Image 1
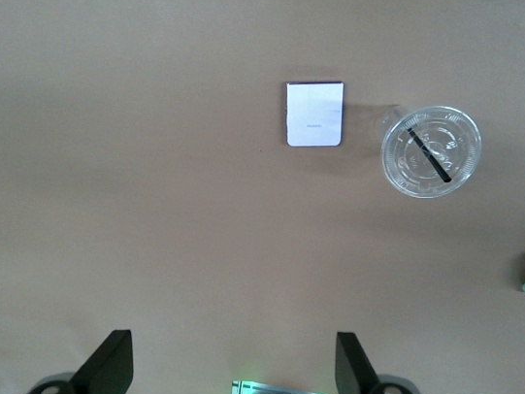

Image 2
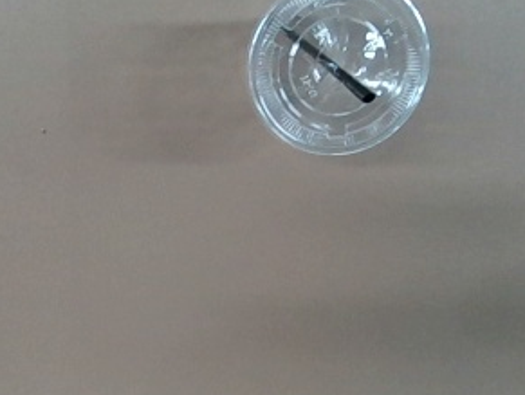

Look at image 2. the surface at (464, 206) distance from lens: 58.0 centimetres
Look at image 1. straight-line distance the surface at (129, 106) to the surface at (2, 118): 20.9 centimetres
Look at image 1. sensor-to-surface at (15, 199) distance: 62.8 centimetres
